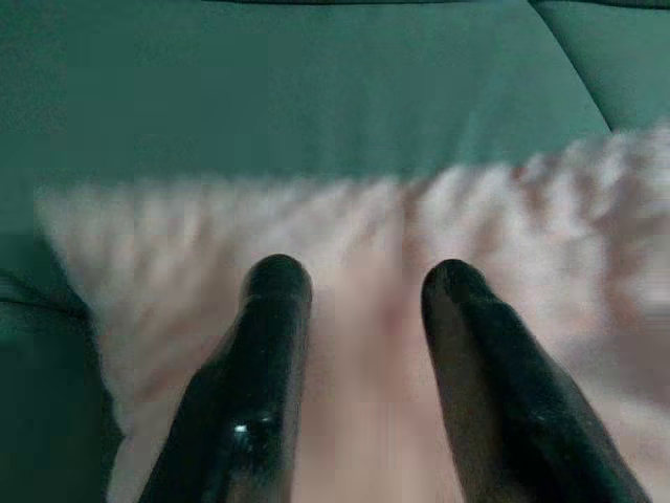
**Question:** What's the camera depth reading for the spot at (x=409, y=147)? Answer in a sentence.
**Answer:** I'd say 12.1 in.

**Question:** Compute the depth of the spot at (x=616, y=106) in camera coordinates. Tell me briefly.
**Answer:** Roughly 15.4 in.

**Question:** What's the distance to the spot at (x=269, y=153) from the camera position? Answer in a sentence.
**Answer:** It's about 11.3 in away.

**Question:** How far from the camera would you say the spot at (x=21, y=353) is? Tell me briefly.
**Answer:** 8.6 in or so.

